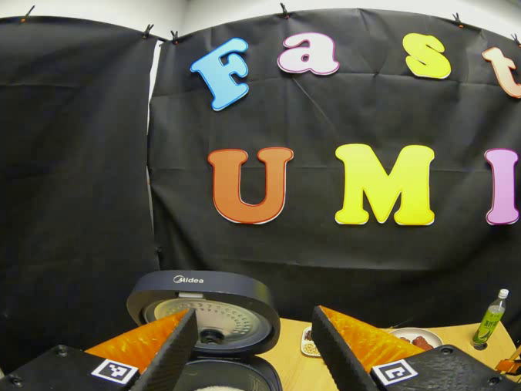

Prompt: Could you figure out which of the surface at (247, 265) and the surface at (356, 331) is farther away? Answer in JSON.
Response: {"estimate": "surface at (247, 265)"}

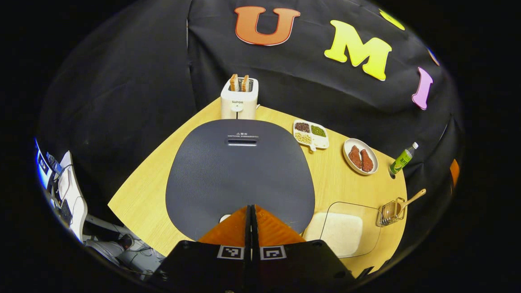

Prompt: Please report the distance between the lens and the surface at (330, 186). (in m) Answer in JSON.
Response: {"estimate_m": 0.386}

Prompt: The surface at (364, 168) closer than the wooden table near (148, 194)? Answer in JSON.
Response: {"estimate": false}

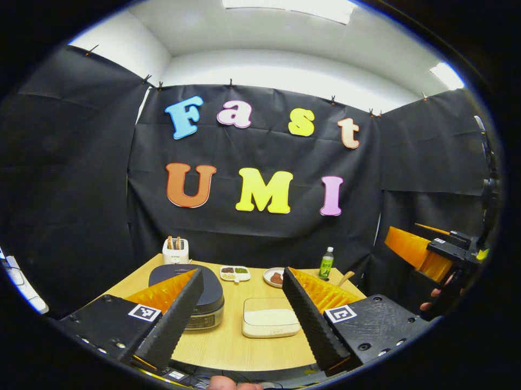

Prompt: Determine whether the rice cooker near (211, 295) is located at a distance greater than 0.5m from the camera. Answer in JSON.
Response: {"estimate": false}

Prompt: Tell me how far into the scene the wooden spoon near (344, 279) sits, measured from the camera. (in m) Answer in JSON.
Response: {"estimate_m": 0.524}

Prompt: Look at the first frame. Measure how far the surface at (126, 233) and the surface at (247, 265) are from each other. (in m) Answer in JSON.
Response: {"estimate_m": 0.485}

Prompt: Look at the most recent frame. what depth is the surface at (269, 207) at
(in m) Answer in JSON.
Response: {"estimate_m": 1.042}

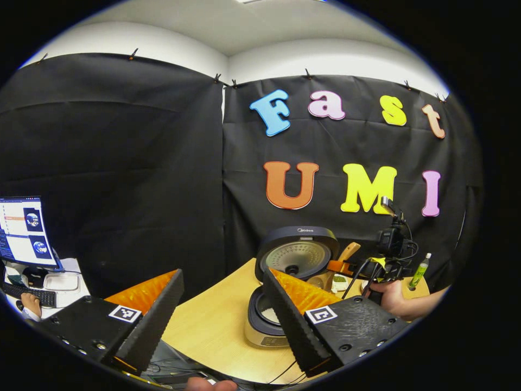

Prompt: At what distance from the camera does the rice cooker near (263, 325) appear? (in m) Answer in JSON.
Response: {"estimate_m": 0.302}

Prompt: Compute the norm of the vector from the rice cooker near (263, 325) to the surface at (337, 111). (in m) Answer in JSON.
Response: {"estimate_m": 1.132}

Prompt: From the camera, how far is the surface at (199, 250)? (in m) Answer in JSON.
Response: {"estimate_m": 0.947}

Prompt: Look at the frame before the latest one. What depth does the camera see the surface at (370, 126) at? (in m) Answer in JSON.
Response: {"estimate_m": 0.976}

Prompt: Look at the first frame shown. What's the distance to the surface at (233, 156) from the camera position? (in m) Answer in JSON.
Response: {"estimate_m": 0.863}

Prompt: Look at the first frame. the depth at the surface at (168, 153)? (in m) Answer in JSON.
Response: {"estimate_m": 0.931}

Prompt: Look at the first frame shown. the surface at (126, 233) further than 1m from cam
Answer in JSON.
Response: {"estimate": false}

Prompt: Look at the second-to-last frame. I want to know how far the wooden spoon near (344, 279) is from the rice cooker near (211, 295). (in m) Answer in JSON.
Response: {"estimate_m": 0.477}

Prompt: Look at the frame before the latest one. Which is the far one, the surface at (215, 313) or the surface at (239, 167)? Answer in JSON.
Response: {"estimate": "surface at (239, 167)"}

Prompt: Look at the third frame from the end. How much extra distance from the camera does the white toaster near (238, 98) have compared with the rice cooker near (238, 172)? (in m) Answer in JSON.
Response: {"estimate_m": 0.190}

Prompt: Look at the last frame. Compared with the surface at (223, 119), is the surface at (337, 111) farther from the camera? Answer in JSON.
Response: {"estimate": false}

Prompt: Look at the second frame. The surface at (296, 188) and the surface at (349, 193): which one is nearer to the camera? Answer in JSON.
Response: {"estimate": "surface at (296, 188)"}

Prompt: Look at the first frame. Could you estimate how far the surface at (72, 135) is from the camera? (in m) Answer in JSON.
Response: {"estimate_m": 0.656}

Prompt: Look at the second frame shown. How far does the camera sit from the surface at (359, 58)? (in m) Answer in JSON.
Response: {"estimate_m": 0.415}

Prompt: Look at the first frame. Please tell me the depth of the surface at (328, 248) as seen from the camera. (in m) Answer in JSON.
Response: {"estimate_m": 0.768}

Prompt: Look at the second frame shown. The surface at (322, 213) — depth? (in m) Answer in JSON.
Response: {"estimate_m": 0.313}

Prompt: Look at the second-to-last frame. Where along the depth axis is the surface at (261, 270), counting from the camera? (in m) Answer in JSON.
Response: {"estimate_m": 0.850}

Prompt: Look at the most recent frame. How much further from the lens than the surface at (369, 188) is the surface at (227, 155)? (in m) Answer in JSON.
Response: {"estimate_m": 0.256}

